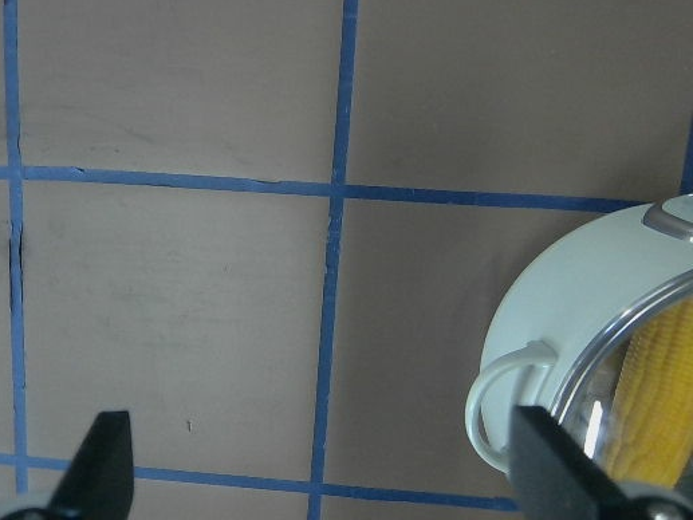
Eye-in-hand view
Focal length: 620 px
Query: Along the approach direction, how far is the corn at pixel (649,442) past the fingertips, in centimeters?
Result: about 19 cm
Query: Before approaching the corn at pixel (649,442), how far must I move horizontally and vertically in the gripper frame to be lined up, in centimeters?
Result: right by 21 cm, then down by 11 cm
